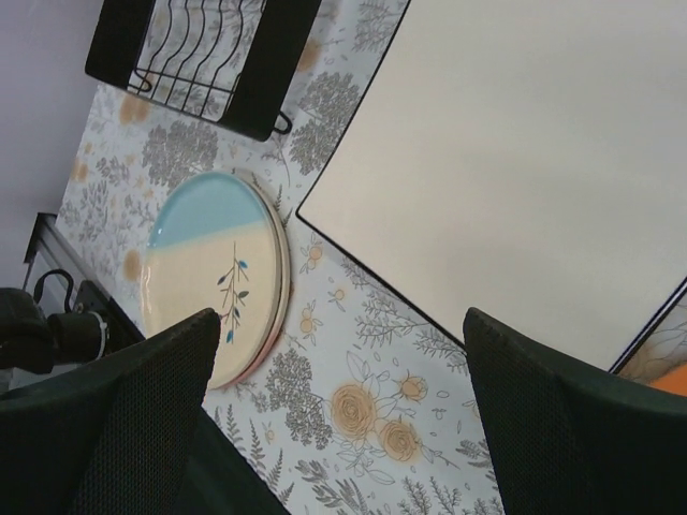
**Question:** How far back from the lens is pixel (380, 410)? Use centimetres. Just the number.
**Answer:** 30.2

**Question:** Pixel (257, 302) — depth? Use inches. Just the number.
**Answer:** 14.2

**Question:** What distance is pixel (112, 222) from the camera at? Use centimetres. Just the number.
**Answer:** 56.5

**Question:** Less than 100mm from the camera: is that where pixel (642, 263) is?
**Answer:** No

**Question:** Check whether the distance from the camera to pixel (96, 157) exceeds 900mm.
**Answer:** No

